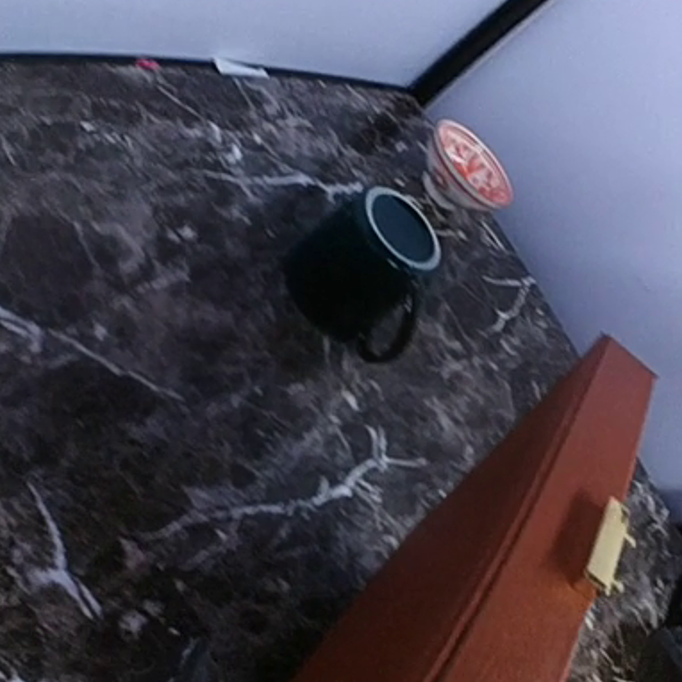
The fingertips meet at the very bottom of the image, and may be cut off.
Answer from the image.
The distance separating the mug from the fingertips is 33.5 cm.
